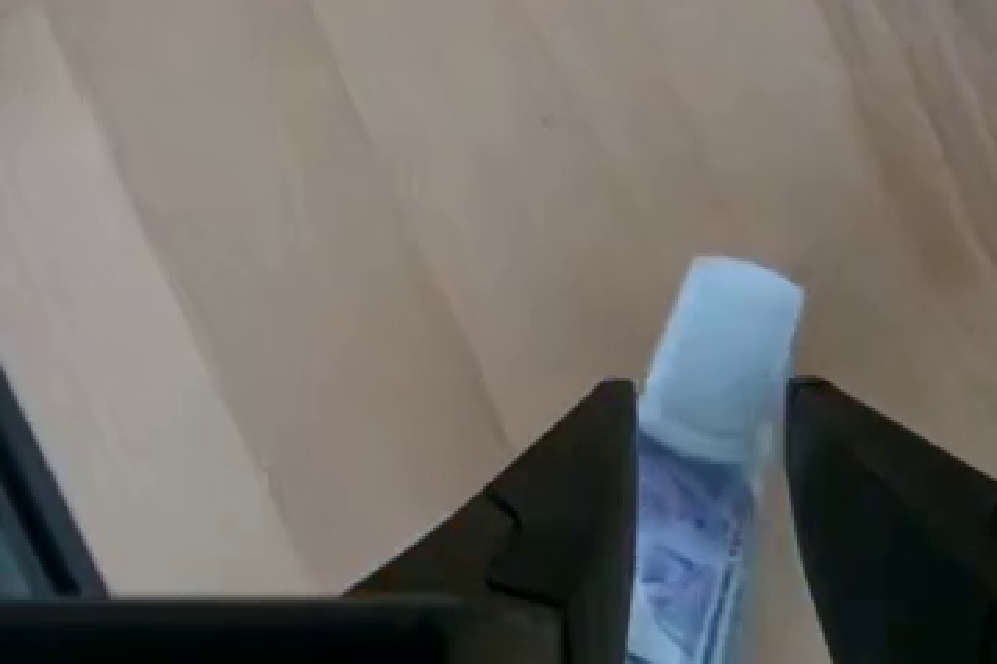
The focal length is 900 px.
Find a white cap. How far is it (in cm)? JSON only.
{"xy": [717, 376], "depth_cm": 11.4}
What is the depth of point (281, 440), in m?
0.153
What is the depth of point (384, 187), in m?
0.140
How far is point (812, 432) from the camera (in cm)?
9.2
